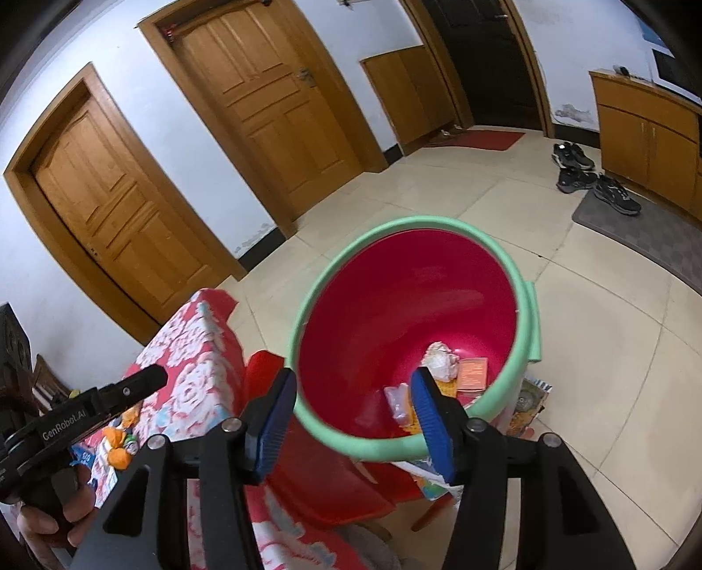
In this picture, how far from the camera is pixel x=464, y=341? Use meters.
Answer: 0.402
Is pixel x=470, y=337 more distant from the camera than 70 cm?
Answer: No
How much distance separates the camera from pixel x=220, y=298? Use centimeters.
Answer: 50.4
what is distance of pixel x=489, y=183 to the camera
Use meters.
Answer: 1.265
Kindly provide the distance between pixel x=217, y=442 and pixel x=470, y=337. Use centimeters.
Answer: 40.0
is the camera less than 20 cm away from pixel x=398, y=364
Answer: No
